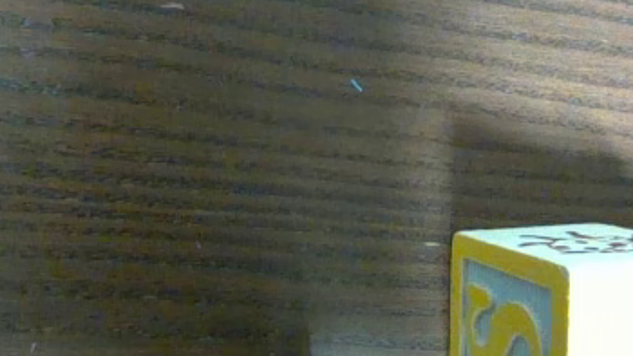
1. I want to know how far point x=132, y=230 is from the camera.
8.8 centimetres
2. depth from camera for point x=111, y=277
8.7 centimetres
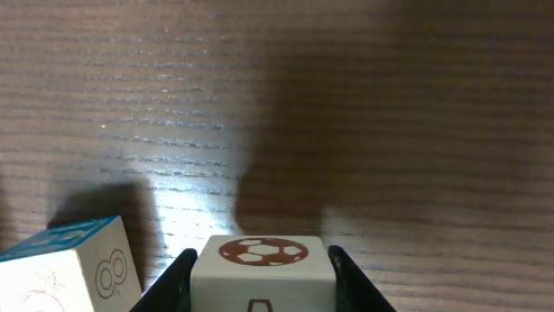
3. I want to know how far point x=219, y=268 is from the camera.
7.8 centimetres
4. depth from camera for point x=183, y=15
11.2 centimetres
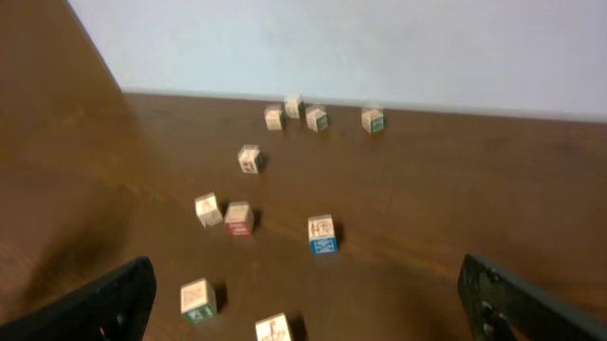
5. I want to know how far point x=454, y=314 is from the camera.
29.8 centimetres
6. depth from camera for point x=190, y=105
79.3 centimetres
